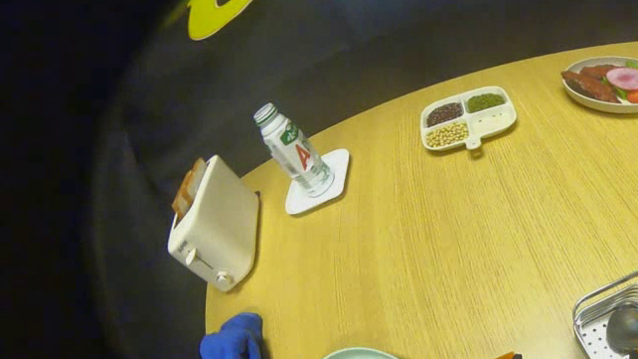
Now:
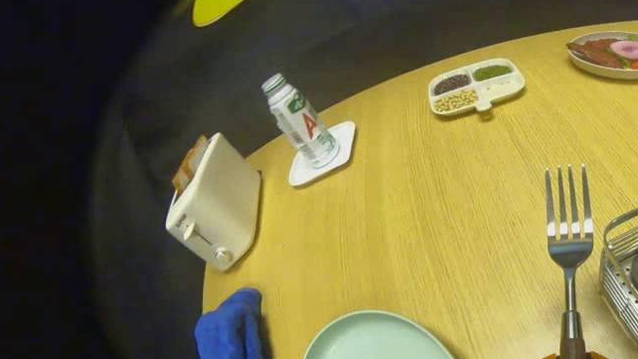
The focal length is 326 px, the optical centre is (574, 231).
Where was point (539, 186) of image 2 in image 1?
[523, 233]
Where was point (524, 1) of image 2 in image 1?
[521, 23]
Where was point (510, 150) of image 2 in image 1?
[497, 192]
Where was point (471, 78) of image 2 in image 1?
[464, 108]
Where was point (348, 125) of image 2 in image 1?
[342, 153]
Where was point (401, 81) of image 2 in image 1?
[395, 107]
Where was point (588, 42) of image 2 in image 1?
[584, 69]
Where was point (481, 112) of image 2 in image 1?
[471, 150]
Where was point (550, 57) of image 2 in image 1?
[544, 85]
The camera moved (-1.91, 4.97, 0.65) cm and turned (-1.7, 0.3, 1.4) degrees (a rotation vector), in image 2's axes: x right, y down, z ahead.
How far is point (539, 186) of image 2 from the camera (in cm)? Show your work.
In image 1: (523, 233)
Lens distortion: too large to triangulate
Depth ≈ 35.3 cm
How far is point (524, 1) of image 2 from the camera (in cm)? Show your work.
In image 1: (521, 23)
Lens distortion: too large to triangulate
Depth ≈ 50.1 cm
